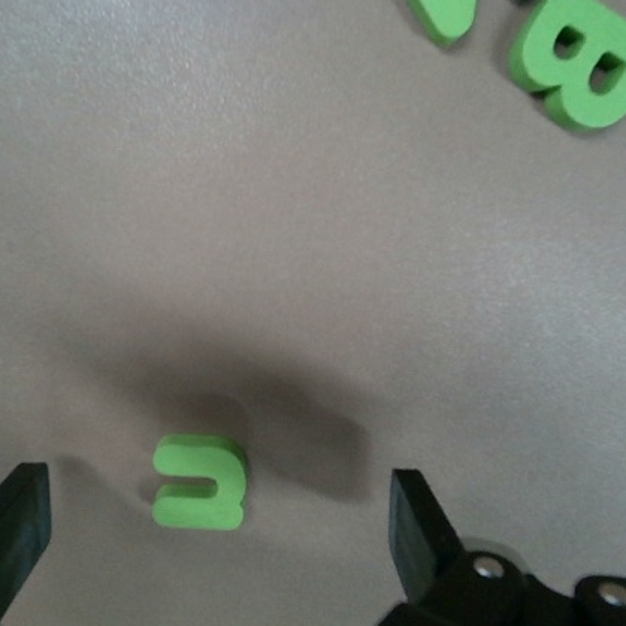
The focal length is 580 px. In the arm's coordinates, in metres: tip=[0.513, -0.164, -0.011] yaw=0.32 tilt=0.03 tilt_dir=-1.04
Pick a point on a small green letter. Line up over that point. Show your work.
Small green letter: at (229, 483)
Going straight down, the gripper lands at: (220, 495)
Offset right in the image: about 0.004 m
Offset up in the image: about 0.011 m
Image right, in the arm's axes = (cos(yaw), sin(yaw)) = (cos(0.32), sin(0.32)) = (0.949, 0.315)
Image up, in the arm's axes = (-sin(yaw), cos(yaw)) = (-0.315, 0.949)
Move = offset right * image right + offset up * image up = 0.004 * (0.949, 0.315) + 0.011 * (-0.315, 0.949) = (0.000, 0.012) m
New position = tip + move = (0.513, -0.164) + (0.000, 0.012) = (0.513, -0.152) m
Length of the move = sqrt(0.000^2 + 0.012^2) = 0.012 m
Lined up before the move (within 0.02 m)? 0.012 < 0.02, so yes
